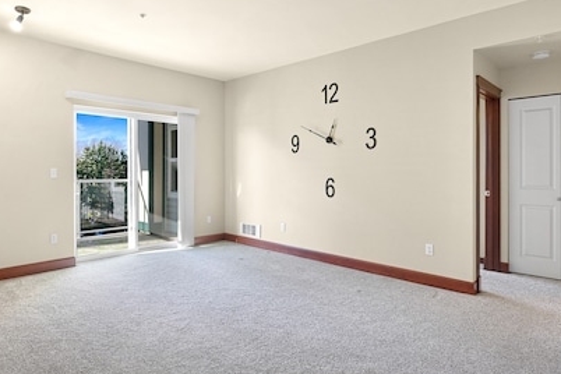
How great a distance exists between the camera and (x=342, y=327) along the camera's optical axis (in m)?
3.07

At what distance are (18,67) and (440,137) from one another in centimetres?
450

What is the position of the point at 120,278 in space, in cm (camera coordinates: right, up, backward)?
(-174, -99, -407)

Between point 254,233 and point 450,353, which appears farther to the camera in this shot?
point 254,233

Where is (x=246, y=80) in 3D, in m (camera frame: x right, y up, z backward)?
(-0.56, 1.66, -6.06)

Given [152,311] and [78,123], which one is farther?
[78,123]

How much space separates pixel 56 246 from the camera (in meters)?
4.28

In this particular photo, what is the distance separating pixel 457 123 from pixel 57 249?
4.49m

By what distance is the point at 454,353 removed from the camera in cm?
274

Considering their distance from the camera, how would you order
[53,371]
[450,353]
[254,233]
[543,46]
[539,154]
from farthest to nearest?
[254,233] → [539,154] → [543,46] → [450,353] → [53,371]

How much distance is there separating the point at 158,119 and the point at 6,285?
291 centimetres

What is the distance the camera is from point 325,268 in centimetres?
483

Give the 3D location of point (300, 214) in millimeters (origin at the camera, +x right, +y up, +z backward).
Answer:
(235, -360, -5413)

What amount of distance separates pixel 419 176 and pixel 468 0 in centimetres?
167

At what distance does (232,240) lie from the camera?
634 centimetres

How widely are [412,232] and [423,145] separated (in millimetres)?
913

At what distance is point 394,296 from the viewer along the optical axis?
3.88 meters

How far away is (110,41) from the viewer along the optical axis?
4168 mm

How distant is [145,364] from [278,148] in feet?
12.5

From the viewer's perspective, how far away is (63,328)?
8.95 ft

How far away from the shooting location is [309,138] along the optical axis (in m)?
5.31

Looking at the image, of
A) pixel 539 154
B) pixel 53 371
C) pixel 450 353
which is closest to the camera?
pixel 53 371
